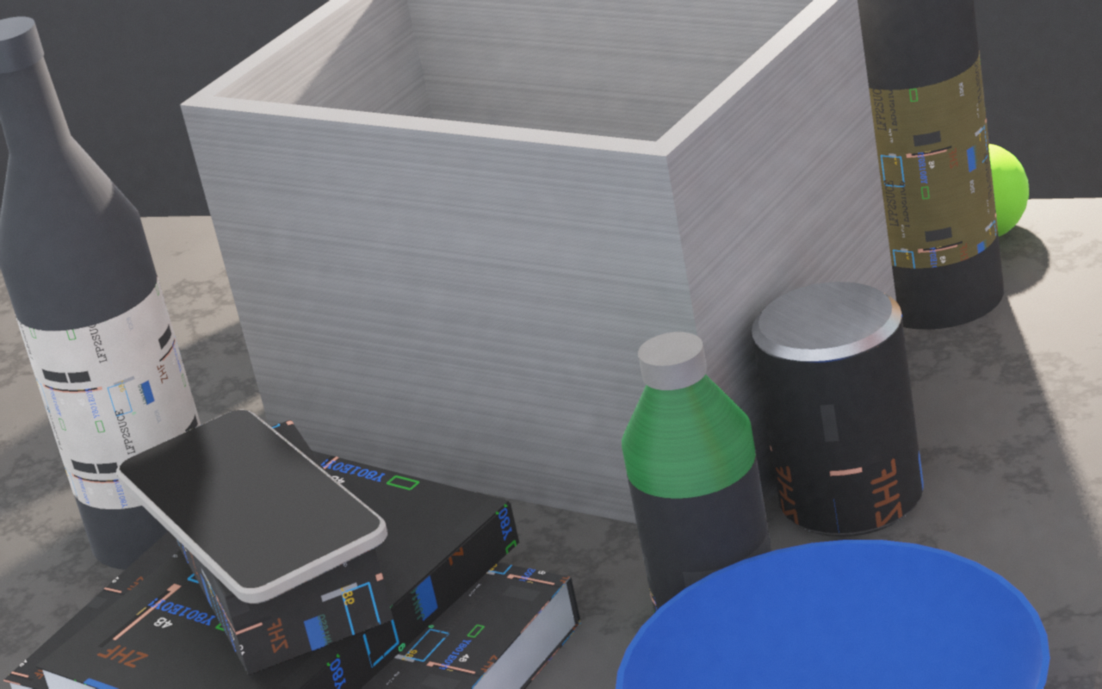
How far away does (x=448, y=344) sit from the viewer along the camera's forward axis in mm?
1323

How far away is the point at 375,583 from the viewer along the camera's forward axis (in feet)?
3.843

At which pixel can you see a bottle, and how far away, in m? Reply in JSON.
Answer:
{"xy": [85, 305], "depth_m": 1.285}

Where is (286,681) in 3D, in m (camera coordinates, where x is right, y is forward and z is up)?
(-0.121, 1.157, -0.154)

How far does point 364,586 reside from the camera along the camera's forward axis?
117.0cm

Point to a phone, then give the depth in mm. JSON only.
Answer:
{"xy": [250, 505], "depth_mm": 1190}

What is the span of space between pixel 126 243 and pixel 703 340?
300mm

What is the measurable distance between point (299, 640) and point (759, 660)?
0.699ft

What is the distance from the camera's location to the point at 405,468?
4.569 ft

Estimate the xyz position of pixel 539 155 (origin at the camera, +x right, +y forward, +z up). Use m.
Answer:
(-0.006, 1.221, 0.091)

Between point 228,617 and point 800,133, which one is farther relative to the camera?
point 800,133

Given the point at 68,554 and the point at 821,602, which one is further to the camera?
the point at 68,554

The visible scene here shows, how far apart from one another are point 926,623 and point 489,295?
28.5cm

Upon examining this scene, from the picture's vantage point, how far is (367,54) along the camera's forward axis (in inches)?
57.02

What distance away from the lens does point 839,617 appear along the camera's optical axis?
3.866 feet

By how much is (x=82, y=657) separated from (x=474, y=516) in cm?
20.1

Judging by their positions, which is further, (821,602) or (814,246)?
(814,246)

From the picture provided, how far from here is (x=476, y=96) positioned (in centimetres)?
148.2

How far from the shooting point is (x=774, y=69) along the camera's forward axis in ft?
4.119
